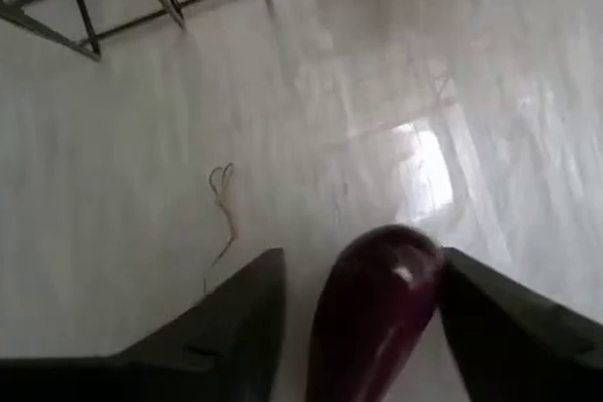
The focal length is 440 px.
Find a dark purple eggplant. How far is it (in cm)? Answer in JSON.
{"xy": [371, 313], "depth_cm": 9.4}
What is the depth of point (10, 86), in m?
0.123
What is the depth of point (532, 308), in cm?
7.3
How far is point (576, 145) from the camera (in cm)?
11.8
